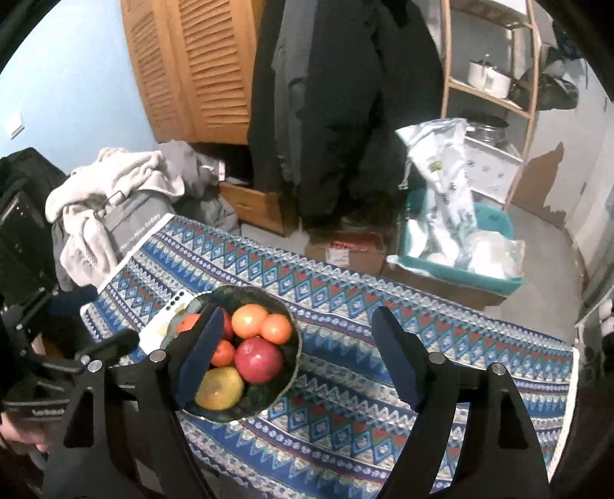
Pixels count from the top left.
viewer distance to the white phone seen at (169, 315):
42 centimetres
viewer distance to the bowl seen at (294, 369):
30 centimetres
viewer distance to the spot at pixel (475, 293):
46 centimetres
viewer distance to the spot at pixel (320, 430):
26 centimetres
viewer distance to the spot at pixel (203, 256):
52 centimetres
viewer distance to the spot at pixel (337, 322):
37 centimetres
